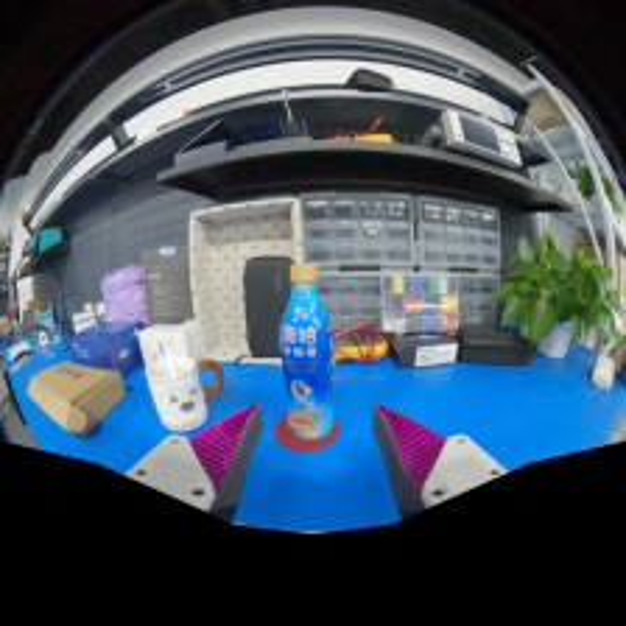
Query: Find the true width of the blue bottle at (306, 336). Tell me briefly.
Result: Probably around 54 millimeters.
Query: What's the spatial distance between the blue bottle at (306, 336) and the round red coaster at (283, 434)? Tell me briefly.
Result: Close to 154 millimeters.
